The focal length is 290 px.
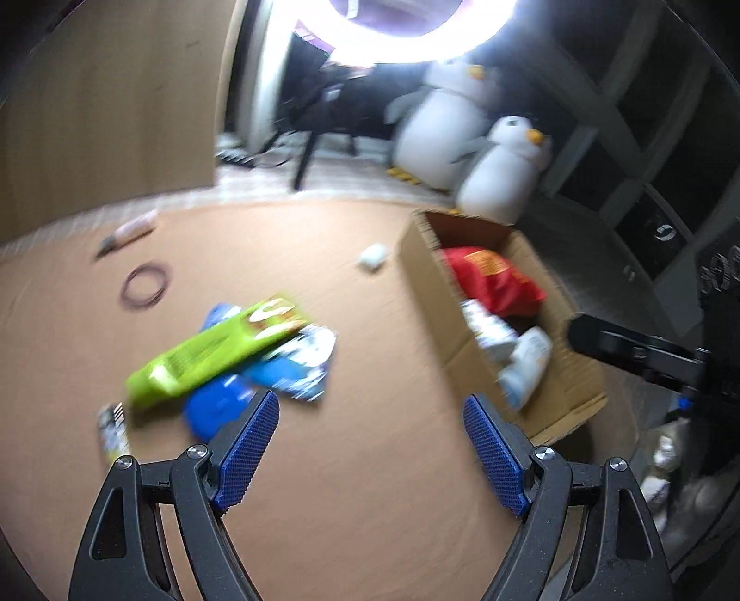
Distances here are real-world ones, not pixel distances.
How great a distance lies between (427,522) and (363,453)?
78 millimetres

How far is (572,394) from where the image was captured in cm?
27.4

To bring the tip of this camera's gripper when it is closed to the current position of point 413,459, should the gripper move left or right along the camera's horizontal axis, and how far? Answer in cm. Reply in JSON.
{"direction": "right", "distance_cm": 3.3}

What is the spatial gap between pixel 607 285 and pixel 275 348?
2.682 feet

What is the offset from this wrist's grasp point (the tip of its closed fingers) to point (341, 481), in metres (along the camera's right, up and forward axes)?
(-0.022, -0.085, 0.050)

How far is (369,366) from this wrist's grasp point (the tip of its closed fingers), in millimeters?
113

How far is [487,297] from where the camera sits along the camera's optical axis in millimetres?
270

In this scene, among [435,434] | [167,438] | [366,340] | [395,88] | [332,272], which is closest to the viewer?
[167,438]

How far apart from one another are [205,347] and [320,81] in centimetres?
38.5

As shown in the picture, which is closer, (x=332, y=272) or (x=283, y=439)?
(x=283, y=439)

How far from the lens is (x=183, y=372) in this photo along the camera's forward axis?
0.557ft

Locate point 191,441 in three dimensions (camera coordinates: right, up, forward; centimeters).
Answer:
(-13.0, -9.1, 16.0)

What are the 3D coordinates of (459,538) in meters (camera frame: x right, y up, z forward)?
(0.071, -0.181, 0.170)

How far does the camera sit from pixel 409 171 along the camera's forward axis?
0.468m

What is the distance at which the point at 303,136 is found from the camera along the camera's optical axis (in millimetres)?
450

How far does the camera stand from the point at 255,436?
0.089 metres

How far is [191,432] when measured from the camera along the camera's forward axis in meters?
0.164

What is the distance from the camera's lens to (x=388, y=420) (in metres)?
0.219

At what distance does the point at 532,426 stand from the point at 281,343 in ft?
0.851

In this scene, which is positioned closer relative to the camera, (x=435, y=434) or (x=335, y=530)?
(x=335, y=530)

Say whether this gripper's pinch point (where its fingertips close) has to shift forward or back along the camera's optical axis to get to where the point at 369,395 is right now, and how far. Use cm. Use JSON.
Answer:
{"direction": "forward", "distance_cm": 9.7}

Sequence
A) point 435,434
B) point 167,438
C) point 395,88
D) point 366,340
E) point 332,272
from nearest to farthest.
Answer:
point 167,438
point 435,434
point 366,340
point 332,272
point 395,88

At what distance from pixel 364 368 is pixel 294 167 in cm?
35.3

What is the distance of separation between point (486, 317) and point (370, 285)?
0.404ft

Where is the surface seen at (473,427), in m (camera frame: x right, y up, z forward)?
(0.040, -0.044, 0.100)

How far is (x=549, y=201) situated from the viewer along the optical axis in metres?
0.796
